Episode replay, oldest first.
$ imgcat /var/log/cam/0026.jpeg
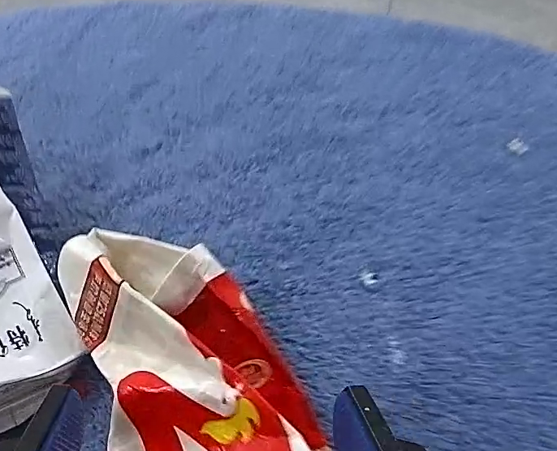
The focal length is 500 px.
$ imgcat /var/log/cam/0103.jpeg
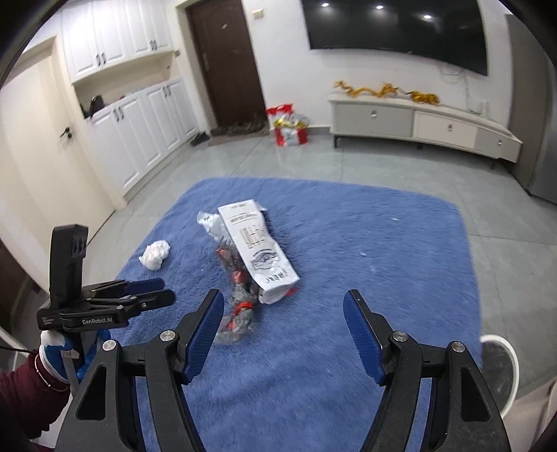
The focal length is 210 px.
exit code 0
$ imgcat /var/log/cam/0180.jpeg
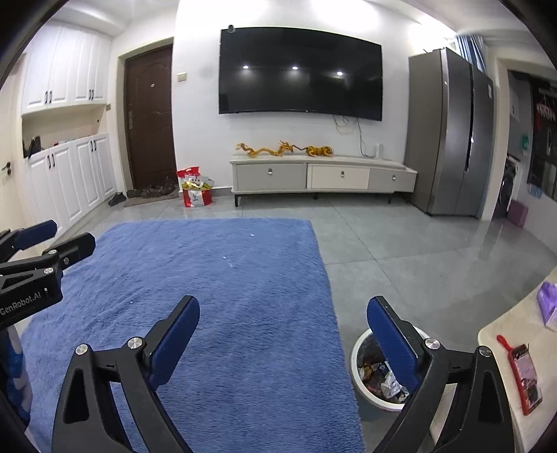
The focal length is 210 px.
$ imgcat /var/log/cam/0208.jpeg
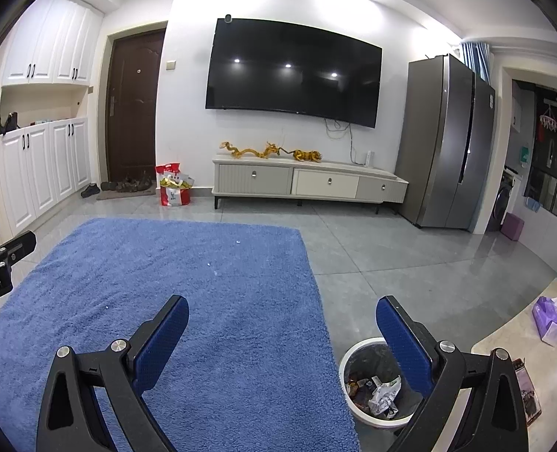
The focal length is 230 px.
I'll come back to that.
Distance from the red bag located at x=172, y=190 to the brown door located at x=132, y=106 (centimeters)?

About 145.1 centimeters.

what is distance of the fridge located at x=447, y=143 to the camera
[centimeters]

About 149.4 centimeters.

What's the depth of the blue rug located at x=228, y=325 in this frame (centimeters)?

About 26.6 centimeters.

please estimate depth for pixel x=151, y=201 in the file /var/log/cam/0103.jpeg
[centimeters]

About 155.3 centimeters.

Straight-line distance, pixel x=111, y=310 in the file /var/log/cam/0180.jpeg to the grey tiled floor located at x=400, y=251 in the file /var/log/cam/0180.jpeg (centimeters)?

About 144.1 centimeters.

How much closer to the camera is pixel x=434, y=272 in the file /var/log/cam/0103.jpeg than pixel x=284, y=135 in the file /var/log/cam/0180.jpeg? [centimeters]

159.7 centimeters.

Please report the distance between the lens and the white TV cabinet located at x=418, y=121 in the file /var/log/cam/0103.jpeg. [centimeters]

About 117.6 centimeters.

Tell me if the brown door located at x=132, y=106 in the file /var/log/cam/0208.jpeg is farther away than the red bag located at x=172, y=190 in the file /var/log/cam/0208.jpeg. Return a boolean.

True

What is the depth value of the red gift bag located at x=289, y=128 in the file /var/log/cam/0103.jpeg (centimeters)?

About 161.3 centimeters.

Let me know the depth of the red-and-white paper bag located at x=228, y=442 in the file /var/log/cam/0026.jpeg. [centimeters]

About 10.8 centimeters.

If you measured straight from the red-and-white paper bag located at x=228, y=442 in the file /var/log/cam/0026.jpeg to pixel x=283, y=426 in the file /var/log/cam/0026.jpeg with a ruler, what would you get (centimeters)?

About 1.4 centimeters.

